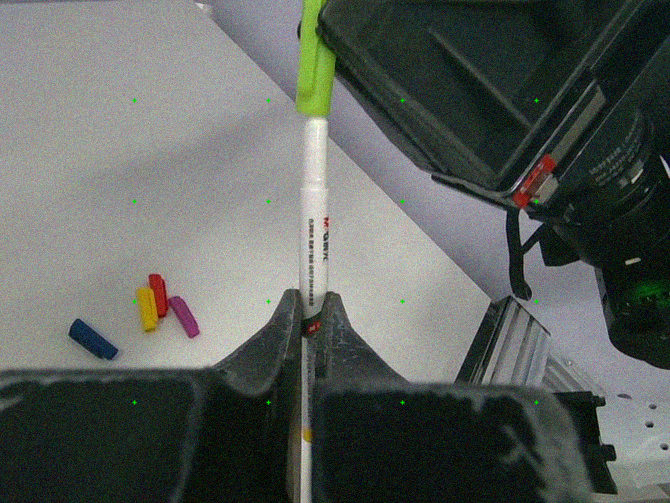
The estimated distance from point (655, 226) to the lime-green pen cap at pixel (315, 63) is 185 millimetres.
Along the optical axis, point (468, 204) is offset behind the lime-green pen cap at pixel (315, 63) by 512 millimetres.
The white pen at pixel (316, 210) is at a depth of 130 millimetres.
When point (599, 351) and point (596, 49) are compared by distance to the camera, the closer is point (596, 49).
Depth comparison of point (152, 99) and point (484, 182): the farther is point (152, 99).
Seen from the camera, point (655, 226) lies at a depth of 197 millimetres.
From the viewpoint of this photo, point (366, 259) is 553 millimetres away.
